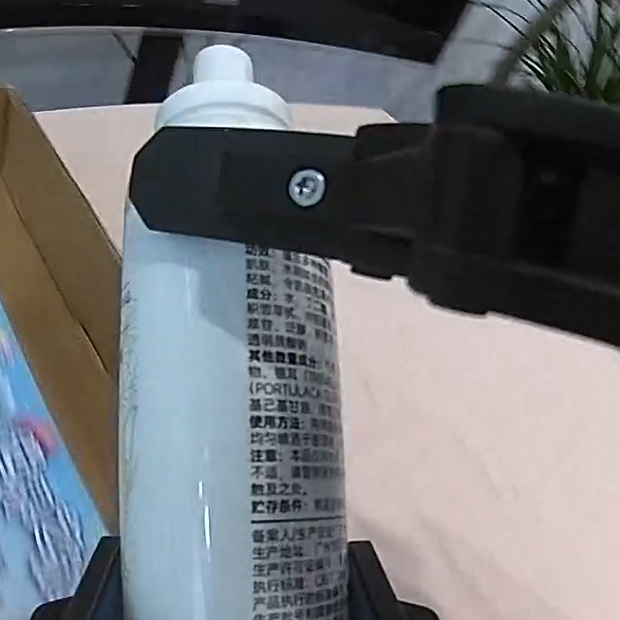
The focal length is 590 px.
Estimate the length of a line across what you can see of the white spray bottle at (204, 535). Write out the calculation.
True span ≈ 4.2 cm
Endpoints: (123, 538), (345, 530)
Span in the image = √((345 - 123)² + (538 - 530)²) = 222 px
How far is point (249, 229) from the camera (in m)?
0.09
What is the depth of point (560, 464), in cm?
43.9
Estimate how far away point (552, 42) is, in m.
0.97
